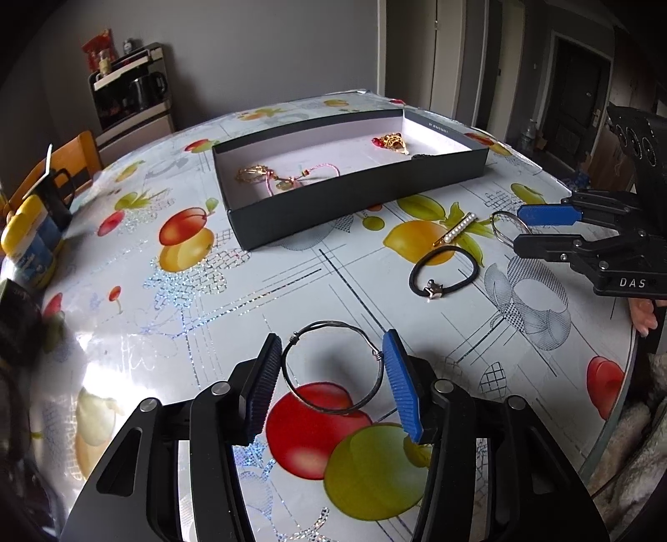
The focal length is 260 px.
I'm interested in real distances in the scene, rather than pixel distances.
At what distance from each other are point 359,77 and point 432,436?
5.981ft

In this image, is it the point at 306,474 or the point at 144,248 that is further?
the point at 144,248

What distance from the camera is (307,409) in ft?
0.40

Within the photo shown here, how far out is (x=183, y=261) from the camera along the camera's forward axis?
0.19 metres

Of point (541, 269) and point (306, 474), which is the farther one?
point (541, 269)

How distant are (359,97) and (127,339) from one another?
2.342 ft

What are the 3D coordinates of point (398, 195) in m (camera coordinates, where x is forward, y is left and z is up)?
(0.234, -0.062, 0.077)

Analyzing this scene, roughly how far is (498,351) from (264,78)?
153.8cm

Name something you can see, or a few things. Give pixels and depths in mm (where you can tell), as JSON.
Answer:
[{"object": "black hair tie", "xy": [444, 271]}, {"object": "pink cord bracelet", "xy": [300, 177]}, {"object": "glossy fruit-print cloth", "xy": [188, 250], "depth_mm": 203}, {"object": "dark open box", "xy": [359, 204], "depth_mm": 220}, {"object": "pearl hair clip", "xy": [457, 229], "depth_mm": 200}, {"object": "thin dark wire bangle", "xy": [334, 369]}]

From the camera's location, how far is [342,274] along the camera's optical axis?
0.18 meters

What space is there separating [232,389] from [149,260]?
193 mm

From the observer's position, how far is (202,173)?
0.30 metres

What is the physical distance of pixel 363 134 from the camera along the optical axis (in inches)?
13.56

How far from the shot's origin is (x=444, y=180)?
0.25 m

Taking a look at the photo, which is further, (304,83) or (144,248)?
(304,83)

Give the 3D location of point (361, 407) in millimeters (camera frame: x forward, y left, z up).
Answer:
(121, -14, -68)

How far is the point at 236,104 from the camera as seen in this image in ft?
3.59

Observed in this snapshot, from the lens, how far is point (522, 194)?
25.3cm
